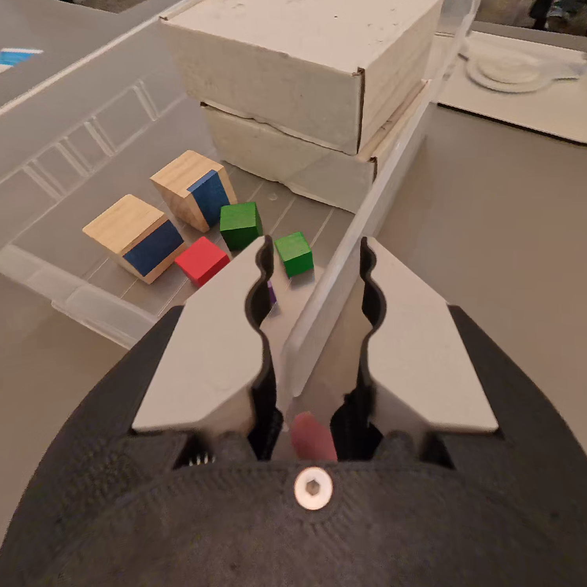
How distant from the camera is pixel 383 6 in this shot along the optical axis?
17.7cm

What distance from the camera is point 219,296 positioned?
97 mm

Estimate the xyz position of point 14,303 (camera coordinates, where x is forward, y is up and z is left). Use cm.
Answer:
(24.5, -0.5, 19.9)

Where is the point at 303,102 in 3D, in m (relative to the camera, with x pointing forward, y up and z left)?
(0.179, 0.114, -0.006)

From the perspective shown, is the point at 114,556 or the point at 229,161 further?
the point at 229,161

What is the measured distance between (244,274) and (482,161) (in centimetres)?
25.9

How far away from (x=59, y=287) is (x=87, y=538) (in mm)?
174

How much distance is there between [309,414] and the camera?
18.1 cm

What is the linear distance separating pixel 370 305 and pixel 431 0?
8.14 inches

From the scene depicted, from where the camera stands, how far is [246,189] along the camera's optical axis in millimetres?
272

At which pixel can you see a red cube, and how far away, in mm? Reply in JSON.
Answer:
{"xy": [201, 259], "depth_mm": 206}

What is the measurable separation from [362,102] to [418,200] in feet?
0.356

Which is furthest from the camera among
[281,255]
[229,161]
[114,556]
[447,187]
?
[229,161]

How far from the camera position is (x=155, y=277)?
234 mm

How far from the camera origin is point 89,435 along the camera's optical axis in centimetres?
6.6

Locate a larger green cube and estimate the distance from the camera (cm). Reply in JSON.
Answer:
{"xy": [240, 224], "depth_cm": 21.5}

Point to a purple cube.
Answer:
[271,294]

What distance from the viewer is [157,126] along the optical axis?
1.044ft

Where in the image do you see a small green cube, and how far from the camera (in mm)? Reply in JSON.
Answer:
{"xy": [293, 253], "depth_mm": 204}

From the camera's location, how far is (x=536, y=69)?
0.295 metres

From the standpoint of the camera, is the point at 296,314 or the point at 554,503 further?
the point at 296,314
